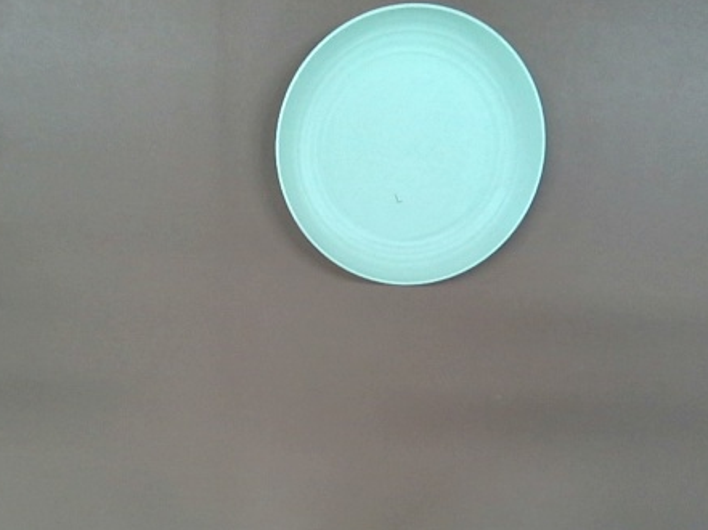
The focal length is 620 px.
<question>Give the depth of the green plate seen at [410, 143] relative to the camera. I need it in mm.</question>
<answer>535 millimeters</answer>
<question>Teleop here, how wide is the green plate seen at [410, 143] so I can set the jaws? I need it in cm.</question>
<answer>22.8 centimeters</answer>
